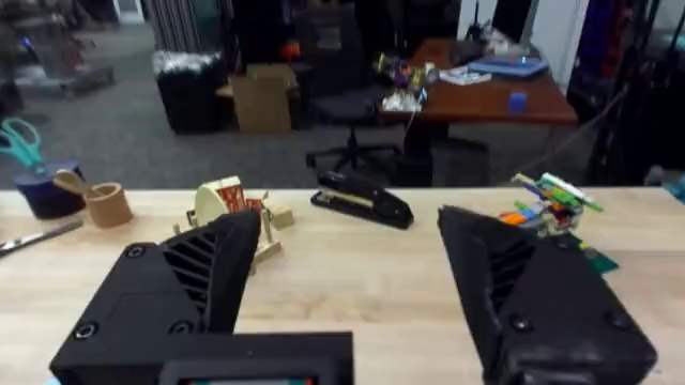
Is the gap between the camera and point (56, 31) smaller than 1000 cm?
Yep.
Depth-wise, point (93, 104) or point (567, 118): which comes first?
Of point (93, 104) and point (567, 118), nearest the camera position is point (567, 118).
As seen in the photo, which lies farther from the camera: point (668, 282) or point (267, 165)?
Between point (668, 282) and point (267, 165), the object deeper in the scene is point (267, 165).
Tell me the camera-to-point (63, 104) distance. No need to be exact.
Point (63, 104) sits 455 cm from the camera.
